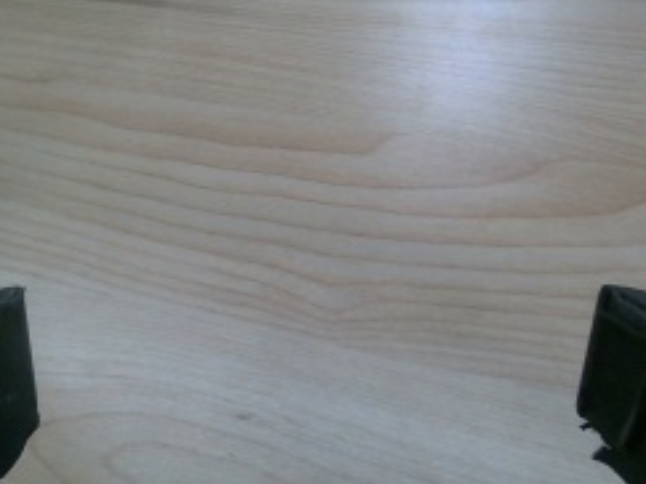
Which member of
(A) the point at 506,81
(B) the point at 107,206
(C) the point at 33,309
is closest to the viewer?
(C) the point at 33,309

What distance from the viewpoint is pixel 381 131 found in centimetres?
20.9

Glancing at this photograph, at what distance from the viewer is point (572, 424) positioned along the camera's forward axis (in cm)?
15.1

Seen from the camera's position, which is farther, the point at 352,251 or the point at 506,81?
the point at 506,81

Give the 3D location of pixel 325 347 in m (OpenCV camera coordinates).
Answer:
(0.000, 0.029, 0.159)

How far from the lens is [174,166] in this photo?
0.195 m

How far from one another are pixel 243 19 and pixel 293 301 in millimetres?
137

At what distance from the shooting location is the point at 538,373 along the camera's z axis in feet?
0.521

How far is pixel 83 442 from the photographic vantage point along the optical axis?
0.455 feet

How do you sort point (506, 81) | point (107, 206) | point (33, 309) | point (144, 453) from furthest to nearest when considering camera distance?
point (506, 81) > point (107, 206) > point (33, 309) > point (144, 453)

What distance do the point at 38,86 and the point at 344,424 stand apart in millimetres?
173

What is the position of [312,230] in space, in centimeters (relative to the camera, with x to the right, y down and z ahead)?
(-0.4, -0.4, 18.3)

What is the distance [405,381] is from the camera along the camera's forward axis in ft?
0.509

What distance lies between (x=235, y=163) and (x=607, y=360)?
13.9 cm

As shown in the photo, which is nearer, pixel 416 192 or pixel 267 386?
pixel 267 386

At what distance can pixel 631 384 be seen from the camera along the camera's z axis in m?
0.081

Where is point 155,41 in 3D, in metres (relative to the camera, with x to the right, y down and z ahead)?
(-0.069, -0.082, 0.234)

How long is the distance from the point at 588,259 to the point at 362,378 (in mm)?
80

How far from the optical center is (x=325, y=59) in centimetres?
23.1

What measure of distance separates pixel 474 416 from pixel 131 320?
9.6 cm

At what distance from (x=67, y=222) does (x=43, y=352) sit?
0.152 feet

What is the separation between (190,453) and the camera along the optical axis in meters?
0.139

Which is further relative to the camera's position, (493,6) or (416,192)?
(493,6)
